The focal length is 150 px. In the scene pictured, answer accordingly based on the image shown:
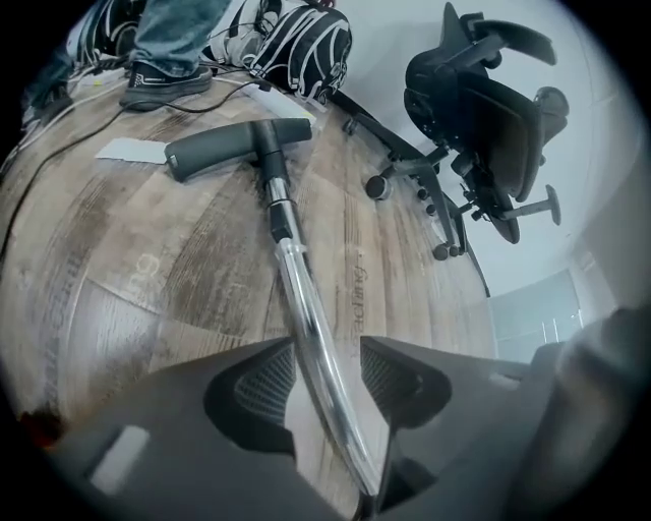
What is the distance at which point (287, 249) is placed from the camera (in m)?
0.16

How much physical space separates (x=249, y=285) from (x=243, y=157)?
199 mm

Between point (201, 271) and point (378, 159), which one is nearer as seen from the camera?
point (201, 271)

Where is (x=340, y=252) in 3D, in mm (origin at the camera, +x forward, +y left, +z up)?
(248, -20, 22)

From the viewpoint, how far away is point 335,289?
21.6cm

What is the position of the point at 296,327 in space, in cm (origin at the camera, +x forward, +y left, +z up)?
(15.3, 3.3, -6.5)

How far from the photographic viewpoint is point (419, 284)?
386 mm

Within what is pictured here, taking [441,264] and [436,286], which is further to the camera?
[441,264]

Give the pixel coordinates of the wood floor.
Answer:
(122,296)

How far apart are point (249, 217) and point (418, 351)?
0.21 metres

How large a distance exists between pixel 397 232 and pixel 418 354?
0.41 m

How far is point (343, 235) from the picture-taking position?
26.8 cm

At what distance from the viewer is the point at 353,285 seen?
0.785ft

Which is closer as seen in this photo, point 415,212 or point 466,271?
point 415,212

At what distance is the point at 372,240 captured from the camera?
31.8 cm

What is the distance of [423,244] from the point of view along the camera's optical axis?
52.3cm

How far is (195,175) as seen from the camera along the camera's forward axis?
14.9 centimetres

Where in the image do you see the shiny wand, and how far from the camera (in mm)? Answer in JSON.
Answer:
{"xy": [317, 342], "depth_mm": 143}

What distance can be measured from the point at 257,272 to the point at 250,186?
13.1 cm
